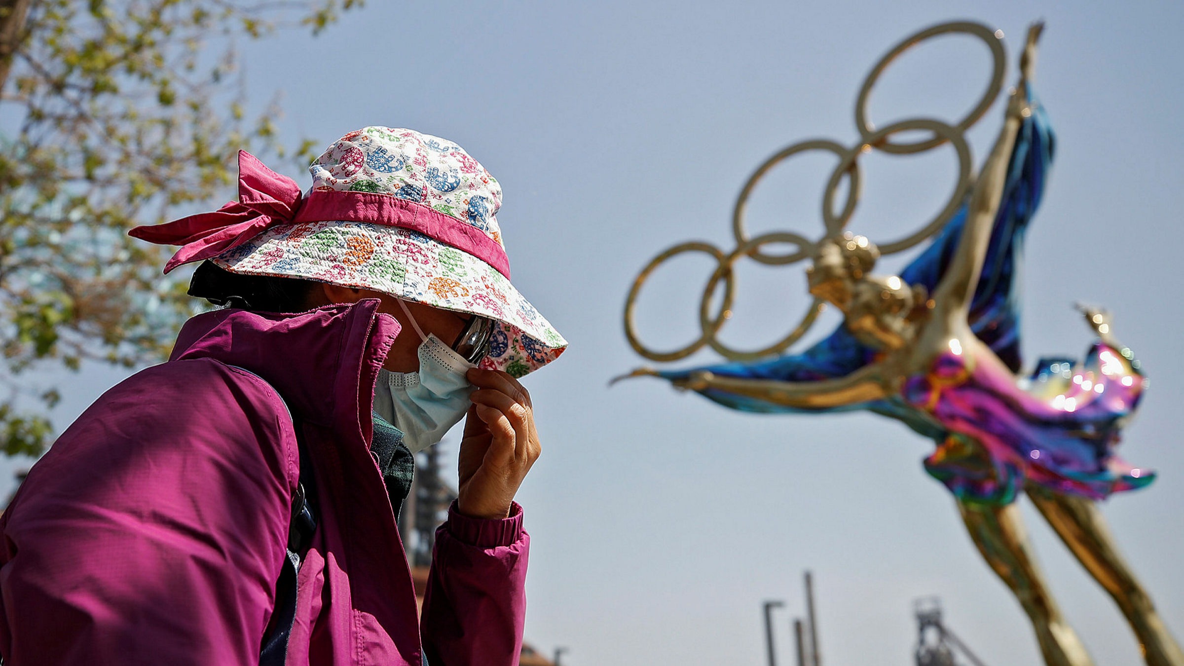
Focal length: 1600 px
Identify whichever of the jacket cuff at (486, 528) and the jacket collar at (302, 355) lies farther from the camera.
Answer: jacket cuff
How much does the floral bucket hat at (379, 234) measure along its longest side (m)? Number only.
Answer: 0.42
